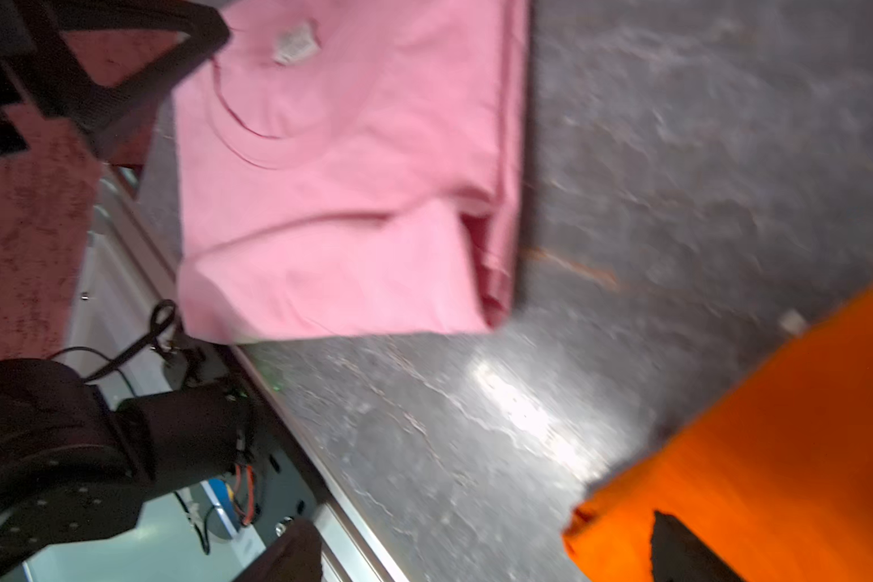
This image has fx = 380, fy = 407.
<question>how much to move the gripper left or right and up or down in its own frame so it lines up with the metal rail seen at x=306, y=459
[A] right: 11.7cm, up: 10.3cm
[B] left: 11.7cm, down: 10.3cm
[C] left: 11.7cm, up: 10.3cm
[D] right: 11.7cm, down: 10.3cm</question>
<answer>B</answer>
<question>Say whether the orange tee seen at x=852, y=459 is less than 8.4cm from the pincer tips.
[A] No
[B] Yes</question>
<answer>A</answer>
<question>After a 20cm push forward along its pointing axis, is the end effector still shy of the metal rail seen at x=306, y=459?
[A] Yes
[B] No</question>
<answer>B</answer>
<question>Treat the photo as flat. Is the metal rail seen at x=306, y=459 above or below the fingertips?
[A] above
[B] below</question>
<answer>A</answer>
